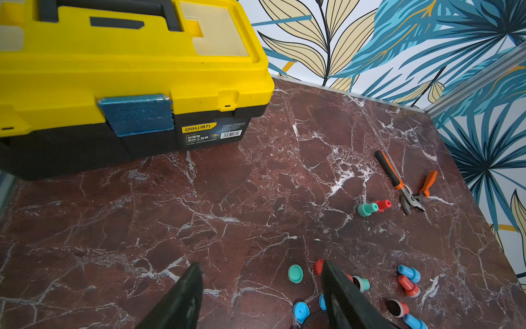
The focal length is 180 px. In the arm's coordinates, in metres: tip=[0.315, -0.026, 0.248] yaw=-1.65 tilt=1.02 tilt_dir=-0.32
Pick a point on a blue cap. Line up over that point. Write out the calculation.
Blue cap: pixel (302, 312)
Where the gripper would land: (210, 271)
Offset right in the picture ≈ 0.155 m
Offset up in the picture ≈ -0.057 m
Picture right, in the arm's axes = (cos(yaw), sin(yaw)) = (cos(-1.65), sin(-1.65)) = (-0.079, -0.997)
Picture up, in the arm's axes = (-sin(yaw), cos(yaw)) = (0.997, -0.079)
Move = offset right × picture right + offset up × picture up = 0.155 × (-0.079, -0.997) + (-0.057) × (0.997, -0.079) = (-0.069, -0.150) m
New position = tip + move = (0.315, -0.026) + (-0.069, -0.150) = (0.246, -0.176) m
Distance to move = √((-0.069)² + (-0.150)²) = 0.165 m
Lined up to begin with (within 0.02 m)? 0.165 ≥ 0.02, so no
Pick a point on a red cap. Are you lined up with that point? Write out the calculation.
Red cap: pixel (384, 203)
Where the gripper would land: (210, 271)
Offset right in the picture ≈ 0.370 m
Offset up in the picture ≈ 0.125 m
Picture right, in the arm's axes = (cos(yaw), sin(yaw)) = (cos(-1.65), sin(-1.65)) = (-0.079, -0.997)
Picture up, in the arm's axes = (-sin(yaw), cos(yaw)) = (0.997, -0.079)
Move = offset right × picture right + offset up × picture up = 0.370 × (-0.079, -0.997) + 0.125 × (0.997, -0.079) = (0.095, -0.379) m
New position = tip + move = (0.315, -0.026) + (0.095, -0.379) = (0.410, -0.405) m
Distance to move = √(0.095² + (-0.379)²) = 0.391 m
Lined up (within 0.02 m)? 0.391 ≥ 0.02, so no
